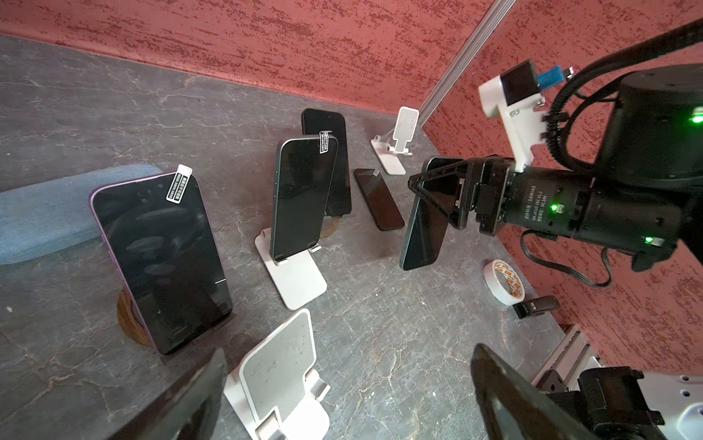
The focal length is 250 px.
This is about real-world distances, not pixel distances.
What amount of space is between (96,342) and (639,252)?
467 millimetres

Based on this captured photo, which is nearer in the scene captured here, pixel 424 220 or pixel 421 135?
pixel 424 220

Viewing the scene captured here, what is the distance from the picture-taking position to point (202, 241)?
0.230 metres

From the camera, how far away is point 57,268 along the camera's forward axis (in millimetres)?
243

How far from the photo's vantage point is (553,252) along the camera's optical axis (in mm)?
641

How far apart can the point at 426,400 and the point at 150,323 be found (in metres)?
0.341

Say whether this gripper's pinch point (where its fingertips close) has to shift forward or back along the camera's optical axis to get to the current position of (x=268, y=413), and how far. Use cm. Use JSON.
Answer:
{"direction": "forward", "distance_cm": 10.4}

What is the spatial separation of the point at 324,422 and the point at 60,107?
50.2cm

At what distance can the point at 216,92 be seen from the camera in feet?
1.582

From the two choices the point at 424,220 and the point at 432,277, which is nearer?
the point at 424,220

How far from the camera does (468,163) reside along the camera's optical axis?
0.232 meters

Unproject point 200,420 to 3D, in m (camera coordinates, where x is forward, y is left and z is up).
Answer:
(0.080, 0.048, -0.061)

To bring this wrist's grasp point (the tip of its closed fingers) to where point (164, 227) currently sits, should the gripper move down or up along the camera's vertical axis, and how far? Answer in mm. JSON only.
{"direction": "up", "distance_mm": 43}

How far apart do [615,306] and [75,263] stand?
948 mm

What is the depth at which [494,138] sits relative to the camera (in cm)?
73.4

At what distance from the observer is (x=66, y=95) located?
0.342 metres

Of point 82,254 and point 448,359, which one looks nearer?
point 82,254

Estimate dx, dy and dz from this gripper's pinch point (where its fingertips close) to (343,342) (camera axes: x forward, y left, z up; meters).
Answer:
(0.239, 0.007, -0.105)

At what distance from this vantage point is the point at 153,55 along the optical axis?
1.511ft

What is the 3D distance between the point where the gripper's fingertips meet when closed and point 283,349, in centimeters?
12.3

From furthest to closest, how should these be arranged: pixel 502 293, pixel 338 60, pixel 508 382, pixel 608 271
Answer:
pixel 338 60
pixel 502 293
pixel 608 271
pixel 508 382

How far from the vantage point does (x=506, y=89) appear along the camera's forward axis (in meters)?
0.230

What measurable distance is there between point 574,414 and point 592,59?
0.664 metres

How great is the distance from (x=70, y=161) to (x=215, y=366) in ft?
1.242

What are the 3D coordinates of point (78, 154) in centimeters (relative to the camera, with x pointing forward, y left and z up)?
(30.8, 33.8, 7.4)

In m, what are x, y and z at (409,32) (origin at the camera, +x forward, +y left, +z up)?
(0.631, -0.155, 0.444)

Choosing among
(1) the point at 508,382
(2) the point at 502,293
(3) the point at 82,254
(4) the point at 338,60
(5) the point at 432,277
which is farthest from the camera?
(4) the point at 338,60
